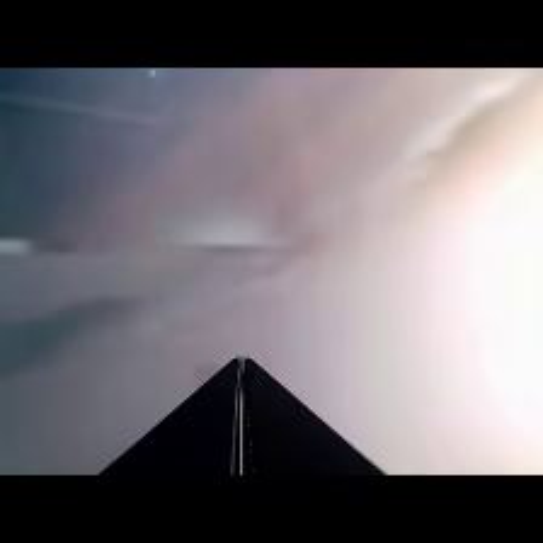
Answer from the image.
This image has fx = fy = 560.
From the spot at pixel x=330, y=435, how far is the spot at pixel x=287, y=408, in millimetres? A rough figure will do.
16
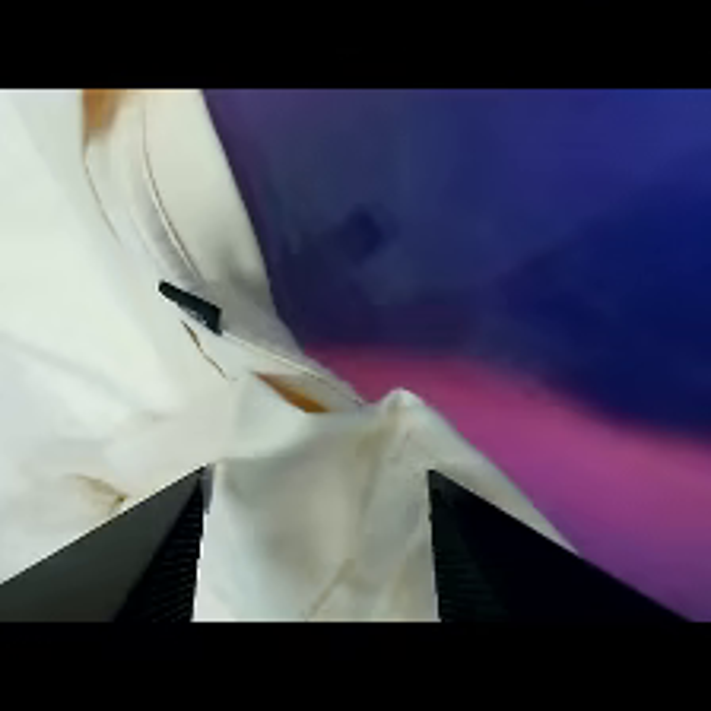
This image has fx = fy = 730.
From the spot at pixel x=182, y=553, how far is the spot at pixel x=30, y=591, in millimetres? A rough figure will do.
43
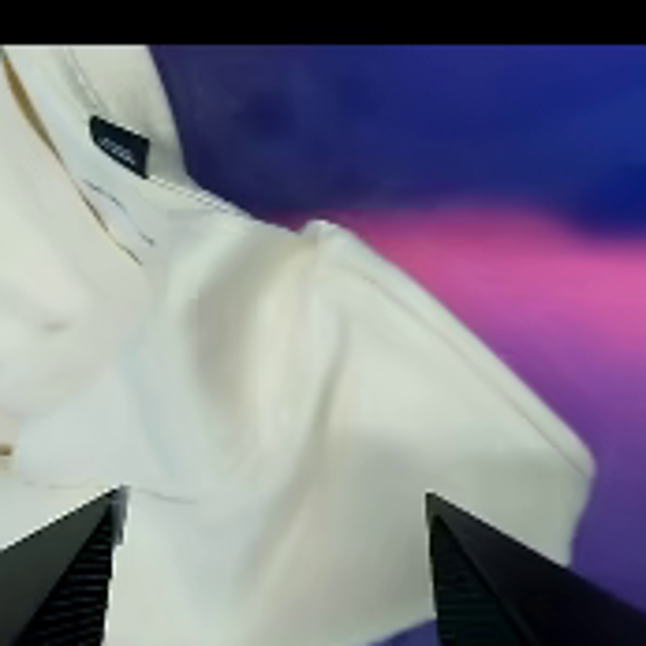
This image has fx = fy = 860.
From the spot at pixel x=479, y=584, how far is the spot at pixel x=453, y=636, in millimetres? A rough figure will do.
19
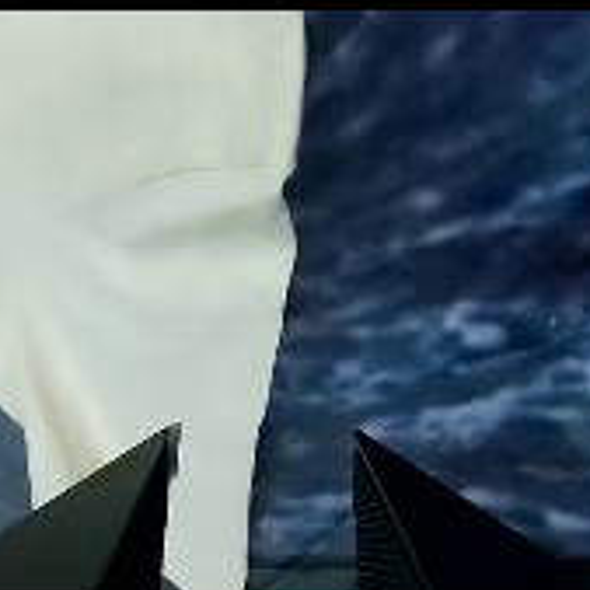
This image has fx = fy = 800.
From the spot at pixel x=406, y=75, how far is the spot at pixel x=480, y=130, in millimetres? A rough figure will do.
26
